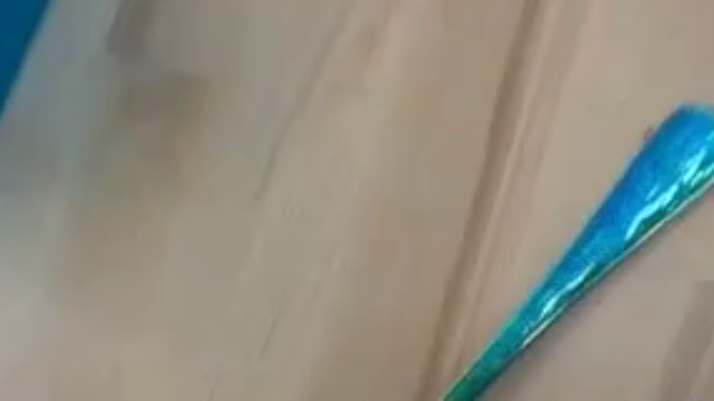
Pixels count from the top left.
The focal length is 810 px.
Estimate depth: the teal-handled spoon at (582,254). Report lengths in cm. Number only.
19.7

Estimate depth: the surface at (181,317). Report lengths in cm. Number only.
22.3

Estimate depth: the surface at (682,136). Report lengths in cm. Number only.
19.8

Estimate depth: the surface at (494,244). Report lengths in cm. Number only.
20.6

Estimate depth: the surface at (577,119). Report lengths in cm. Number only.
20.8

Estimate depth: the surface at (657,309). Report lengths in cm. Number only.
19.1

